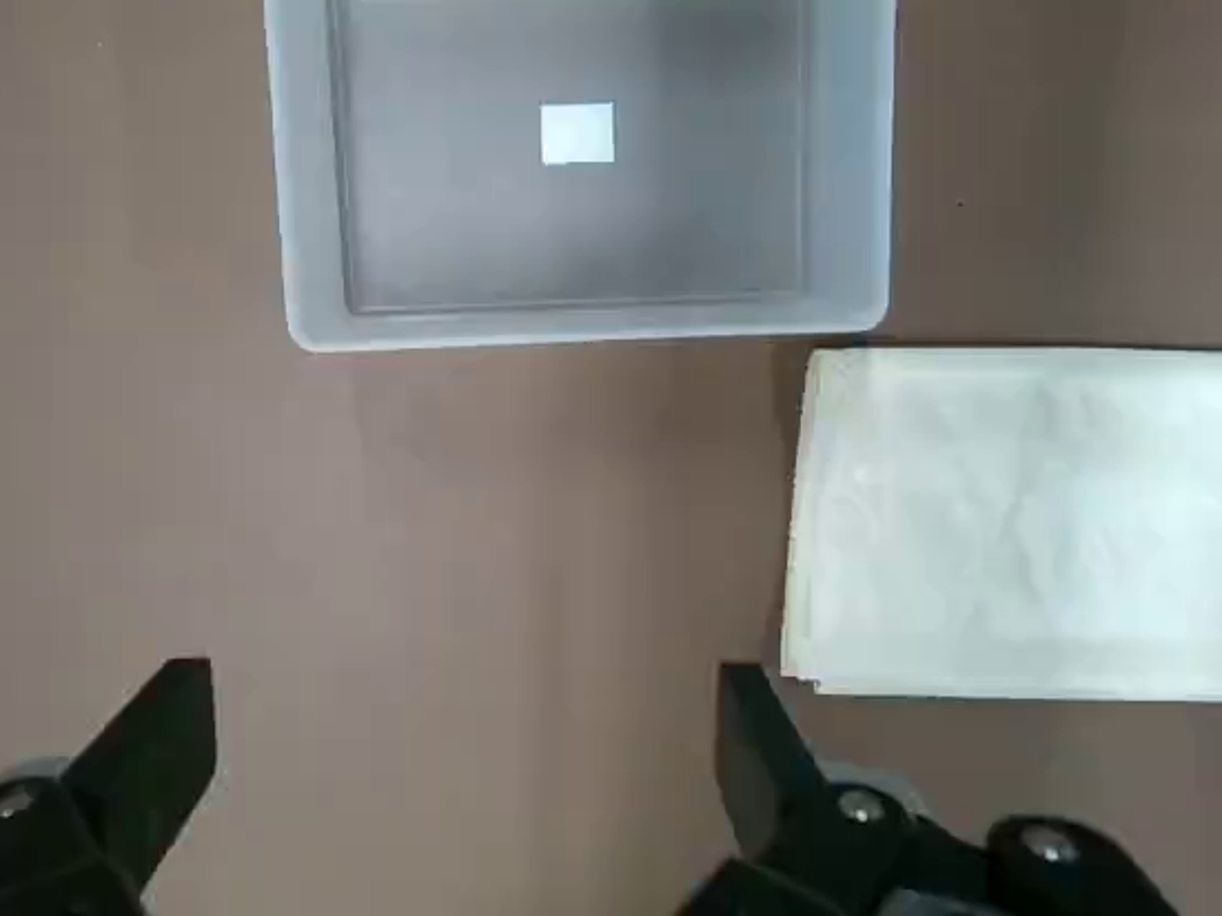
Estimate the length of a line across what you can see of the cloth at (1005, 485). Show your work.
Physical span: about 23.9 cm
Edge pixels: (1001, 694), (1009, 350)
Apparent span = sqrt((1009 - 1001)^2 + (694 - 350)^2) = 344 px
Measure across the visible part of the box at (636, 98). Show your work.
Physical span: about 32.5 cm
Edge pixels: (272, 111), (891, 89)
Apparent span = sqrt((891 - 272)^2 + (111 - 89)^2) = 619 px
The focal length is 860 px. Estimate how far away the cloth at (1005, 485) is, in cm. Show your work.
Depth = focal length * physical span / apparent span = 860 * 23.9 / 344 = 59.8 cm
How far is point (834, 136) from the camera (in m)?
0.510
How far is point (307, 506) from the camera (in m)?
0.585
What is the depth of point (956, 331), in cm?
56.7
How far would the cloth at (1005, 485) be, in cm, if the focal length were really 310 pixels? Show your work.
Depth = focal length * physical span / apparent span = 310 * 23.9 / 344 = 21.5 cm
